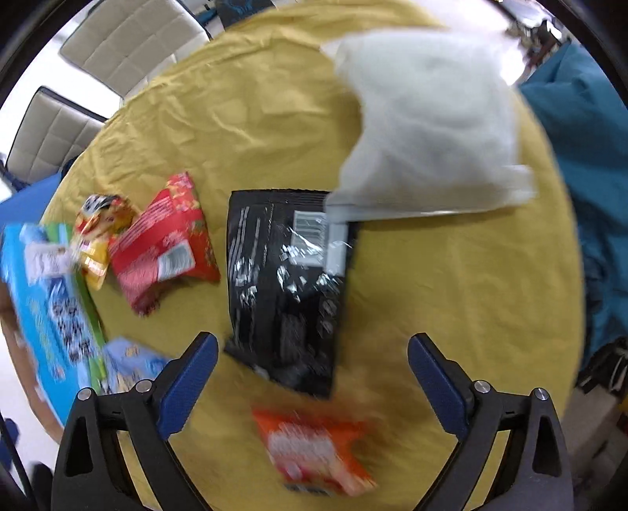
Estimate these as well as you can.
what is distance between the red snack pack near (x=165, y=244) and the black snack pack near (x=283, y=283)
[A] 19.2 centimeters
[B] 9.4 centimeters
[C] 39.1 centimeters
[B]
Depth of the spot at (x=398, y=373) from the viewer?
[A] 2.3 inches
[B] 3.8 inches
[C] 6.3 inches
[C]
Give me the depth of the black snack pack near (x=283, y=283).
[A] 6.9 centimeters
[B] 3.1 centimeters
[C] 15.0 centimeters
[C]
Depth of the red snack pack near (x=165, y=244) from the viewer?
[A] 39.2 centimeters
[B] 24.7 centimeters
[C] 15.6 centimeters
[C]
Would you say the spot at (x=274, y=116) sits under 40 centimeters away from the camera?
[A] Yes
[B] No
[A]
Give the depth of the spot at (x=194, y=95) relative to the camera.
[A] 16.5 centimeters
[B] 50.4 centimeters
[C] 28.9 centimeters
[A]
